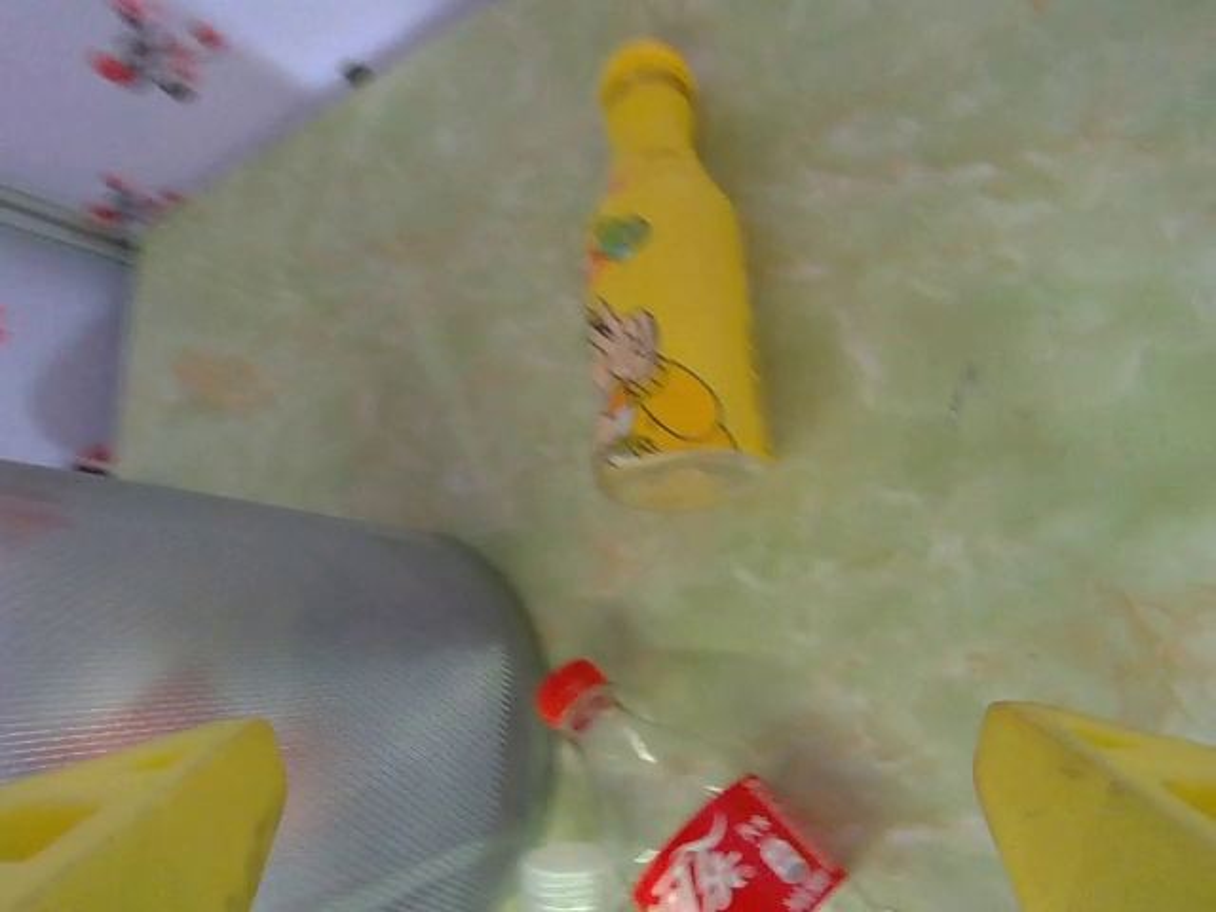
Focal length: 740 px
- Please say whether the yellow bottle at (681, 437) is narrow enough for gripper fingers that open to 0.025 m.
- No
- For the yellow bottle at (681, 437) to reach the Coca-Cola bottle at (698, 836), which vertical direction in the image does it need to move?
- Down
